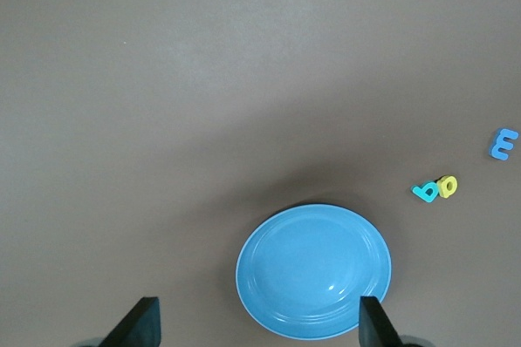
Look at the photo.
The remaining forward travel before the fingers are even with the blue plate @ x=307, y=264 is 27cm.
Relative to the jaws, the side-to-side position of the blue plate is 4cm right.
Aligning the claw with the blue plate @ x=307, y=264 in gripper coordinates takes 4cm right and 8cm down.
